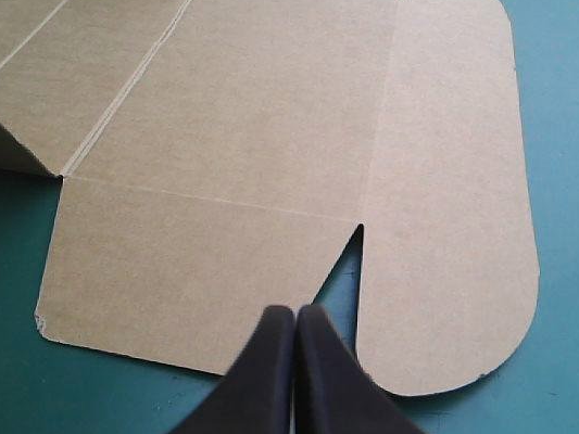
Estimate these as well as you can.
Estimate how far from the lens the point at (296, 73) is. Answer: Approximately 16.2 in
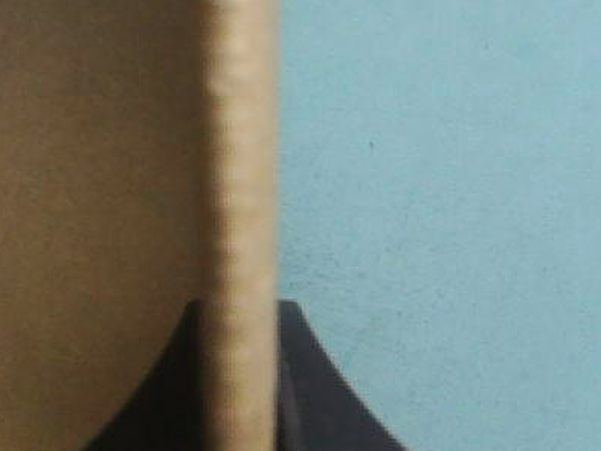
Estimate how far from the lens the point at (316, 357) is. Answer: Approximately 4.0 in
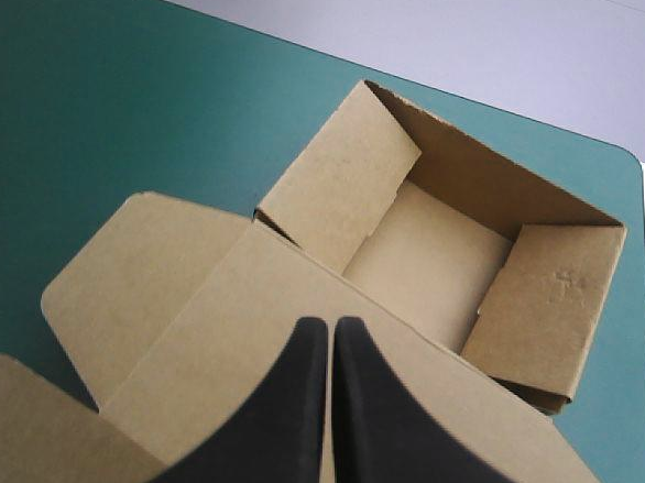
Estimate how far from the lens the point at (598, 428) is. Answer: Approximately 20.4 in
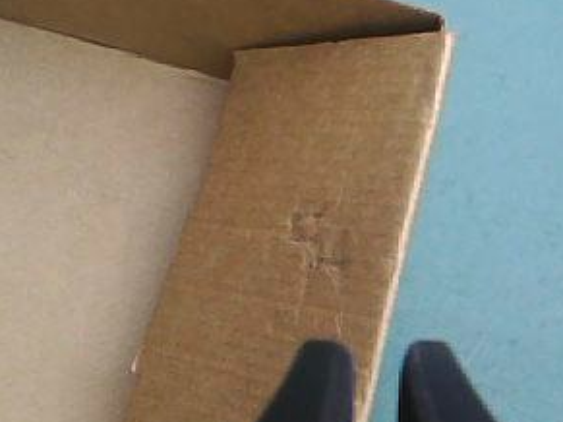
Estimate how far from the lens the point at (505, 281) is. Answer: Approximately 14.4 in
